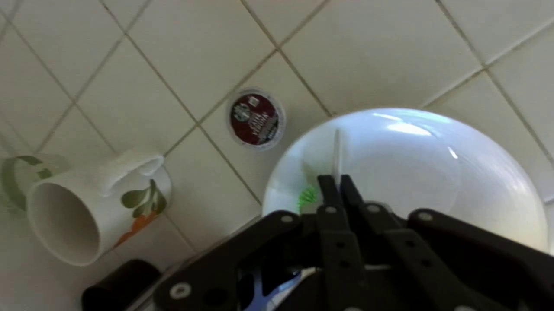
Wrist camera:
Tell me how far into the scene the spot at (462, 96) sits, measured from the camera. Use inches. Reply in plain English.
From the viewpoint of this photo, the spot at (462, 96) is 9.5 inches away.
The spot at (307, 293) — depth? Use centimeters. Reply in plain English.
Measured from the camera, the spot at (307, 293) is 8.7 centimeters away.
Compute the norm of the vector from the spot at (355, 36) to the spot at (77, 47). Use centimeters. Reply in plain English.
The vector from the spot at (355, 36) to the spot at (77, 47) has a length of 29.3 centimeters.
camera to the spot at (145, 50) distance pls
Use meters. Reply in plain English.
The spot at (145, 50) is at a depth of 0.316 meters.
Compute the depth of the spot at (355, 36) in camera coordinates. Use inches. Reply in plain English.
Seen from the camera, the spot at (355, 36) lies at a depth of 9.9 inches.
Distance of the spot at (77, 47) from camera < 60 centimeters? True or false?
True.
